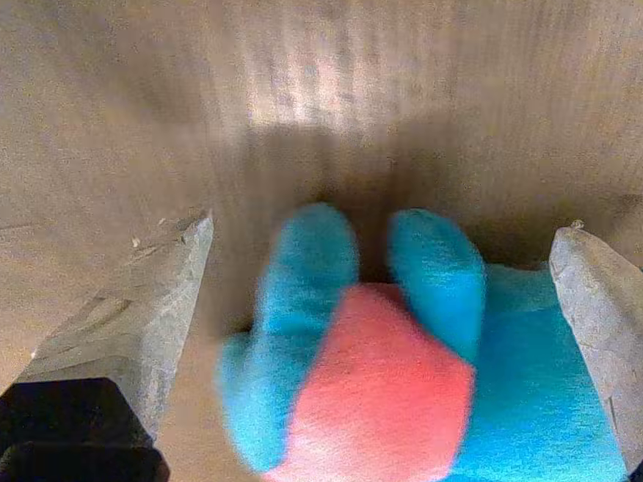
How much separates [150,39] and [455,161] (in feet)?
0.331

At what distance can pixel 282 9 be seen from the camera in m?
0.117

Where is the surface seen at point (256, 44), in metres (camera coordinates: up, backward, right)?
(0.049, -0.122, -0.016)

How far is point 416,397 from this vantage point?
13.9 cm

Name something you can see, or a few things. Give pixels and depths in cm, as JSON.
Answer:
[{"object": "blue creature", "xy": [384, 365], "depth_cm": 13.8}]

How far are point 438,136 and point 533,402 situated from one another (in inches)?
3.63

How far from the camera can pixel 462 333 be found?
5.67 inches

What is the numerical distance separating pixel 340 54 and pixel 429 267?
0.209ft

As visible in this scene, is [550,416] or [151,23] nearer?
[151,23]

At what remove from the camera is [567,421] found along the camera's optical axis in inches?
5.88

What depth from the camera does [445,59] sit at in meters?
0.134

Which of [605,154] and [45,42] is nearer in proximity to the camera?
[45,42]

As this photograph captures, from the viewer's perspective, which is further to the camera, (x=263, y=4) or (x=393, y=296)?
(x=393, y=296)

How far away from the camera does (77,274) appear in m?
0.170

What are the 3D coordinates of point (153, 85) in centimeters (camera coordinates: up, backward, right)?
(4.0, -12.5, -4.3)

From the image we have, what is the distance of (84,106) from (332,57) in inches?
2.59

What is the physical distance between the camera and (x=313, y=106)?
13.8cm

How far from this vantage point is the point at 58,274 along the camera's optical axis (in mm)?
169
